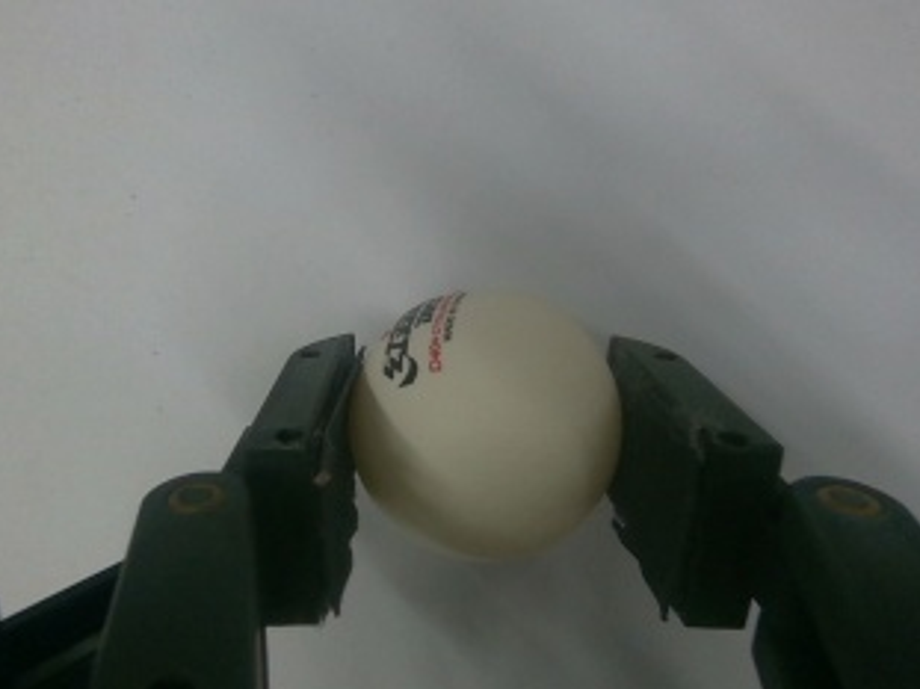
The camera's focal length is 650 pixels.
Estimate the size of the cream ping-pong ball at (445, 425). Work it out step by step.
True size ~ 3.2 cm
Edges: (350, 425), (619, 425)
Apparent size = 619 - 350 = 269 px
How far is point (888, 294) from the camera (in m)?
0.124
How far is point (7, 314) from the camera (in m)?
0.130
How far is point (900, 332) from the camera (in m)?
0.123
